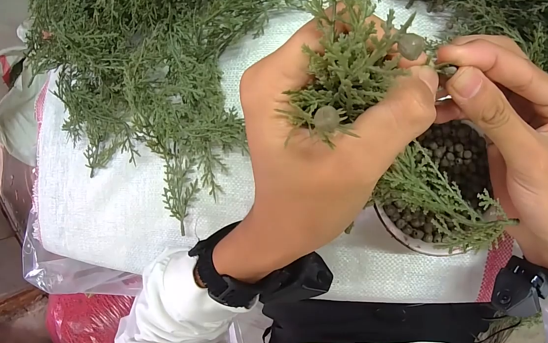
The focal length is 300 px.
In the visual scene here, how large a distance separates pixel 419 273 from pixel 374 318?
0.752 ft

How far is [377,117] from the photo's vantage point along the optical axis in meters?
0.10

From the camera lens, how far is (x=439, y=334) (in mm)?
393

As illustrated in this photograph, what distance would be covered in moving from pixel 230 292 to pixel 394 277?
15.3cm

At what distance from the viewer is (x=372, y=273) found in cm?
25.4

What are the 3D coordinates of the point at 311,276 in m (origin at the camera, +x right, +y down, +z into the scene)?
(0.025, 0.074, 0.206)

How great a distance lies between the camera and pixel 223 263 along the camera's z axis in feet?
0.60

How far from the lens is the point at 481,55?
9.9 centimetres

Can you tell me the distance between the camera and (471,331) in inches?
15.56

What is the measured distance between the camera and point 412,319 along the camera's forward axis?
411mm

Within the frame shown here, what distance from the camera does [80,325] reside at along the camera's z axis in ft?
2.73

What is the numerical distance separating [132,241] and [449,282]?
335 mm

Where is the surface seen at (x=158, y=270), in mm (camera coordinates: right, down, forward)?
(-103, 80, 237)

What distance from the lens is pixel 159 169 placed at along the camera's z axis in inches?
11.99

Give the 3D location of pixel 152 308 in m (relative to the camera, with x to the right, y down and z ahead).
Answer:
(-0.117, 0.117, 0.241)
